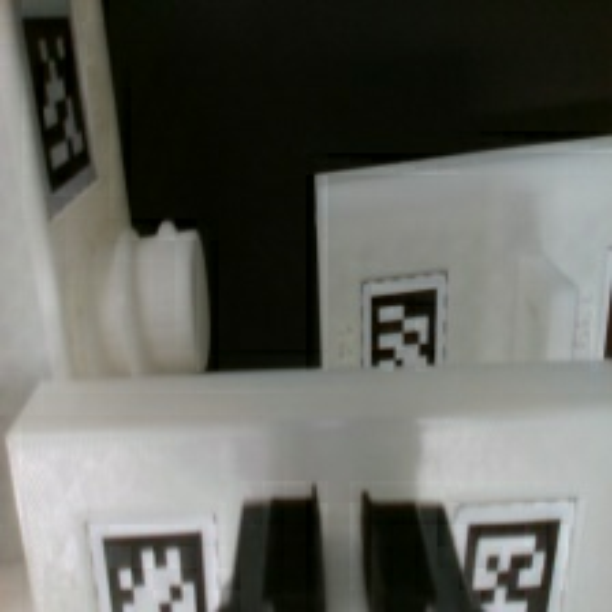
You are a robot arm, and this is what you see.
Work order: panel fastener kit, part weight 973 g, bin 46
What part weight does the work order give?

973 g

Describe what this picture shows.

Two dark gripper fingers point toward a white surface with printed square markers, with more white panels and a round white part behind it against a dark background.

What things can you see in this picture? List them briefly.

White panels, black-and-white square markers, a round white knob-like part, dark gripper fingers

how far away is the spot at (x=443, y=129) from the camera in this shot
Use inches. Format: JSON

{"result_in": 5.2}

